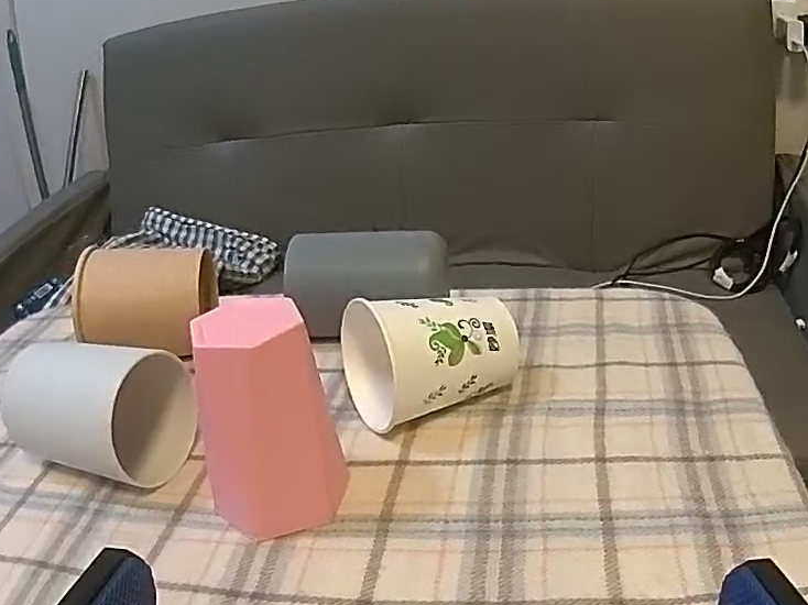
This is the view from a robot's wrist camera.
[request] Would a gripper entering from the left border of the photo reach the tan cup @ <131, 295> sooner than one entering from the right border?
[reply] yes
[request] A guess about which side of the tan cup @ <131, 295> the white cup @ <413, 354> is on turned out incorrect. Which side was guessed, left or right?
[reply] left
